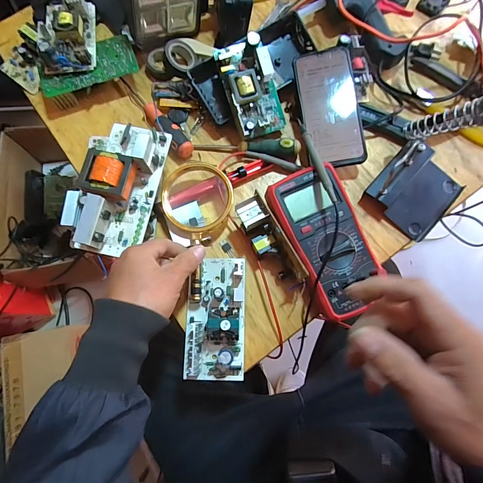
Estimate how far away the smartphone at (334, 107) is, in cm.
43.3
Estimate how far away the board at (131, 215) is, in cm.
37.3
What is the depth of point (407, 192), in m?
0.405
